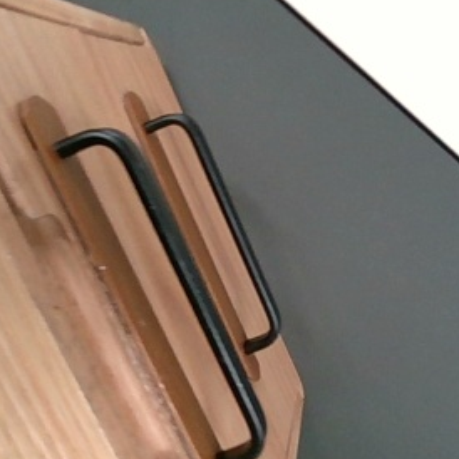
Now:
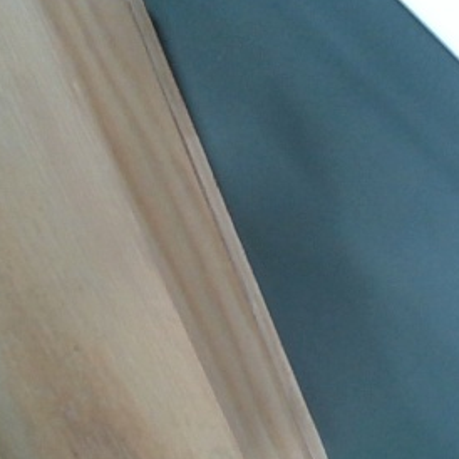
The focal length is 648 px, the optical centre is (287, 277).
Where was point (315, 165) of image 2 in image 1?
[287, 160]
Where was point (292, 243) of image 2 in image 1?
[271, 217]
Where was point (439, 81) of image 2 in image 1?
[366, 100]
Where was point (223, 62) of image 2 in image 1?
[219, 96]
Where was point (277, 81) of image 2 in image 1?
[259, 106]
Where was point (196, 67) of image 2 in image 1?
[198, 100]
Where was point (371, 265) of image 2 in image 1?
[327, 224]
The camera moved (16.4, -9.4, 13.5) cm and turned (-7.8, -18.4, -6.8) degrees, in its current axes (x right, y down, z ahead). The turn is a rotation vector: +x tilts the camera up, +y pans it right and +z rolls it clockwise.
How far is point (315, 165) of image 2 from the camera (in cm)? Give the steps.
In image 1: (287, 160)
Lens distortion: small
Without the rotation = (287, 160) rotated by (7.8, 18.4, 6.8) degrees = (528, 70)
Disparity in x = 528 - 315 = 213 px
Pixels from centre = 528 - 287 = 241 px
Depth = (focal length * move right - pixels from centre * move ahead) / disparity = (648 * 16.4 - 241 * 13.5) / 213 = (10627.2 - 3253.5) / 213 = 7373.7 / 213 = 34.6 cm
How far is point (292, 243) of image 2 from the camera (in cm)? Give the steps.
In image 1: (271, 217)
Lens distortion: small
Without the rotation = (271, 217) rotated by (7.8, 18.4, 6.8) degrees = (500, 132)
Disparity in x = 500 - 292 = 208 px
Pixels from centre = 500 - 287 = 213 px
Depth = (focal length * move right - pixels from centre * move ahead) / disparity = (648 * 16.4 - 213 * 13.5) / 208 = (10627.2 - 2875.5) / 208 = 7751.7 / 208 = 37.3 cm
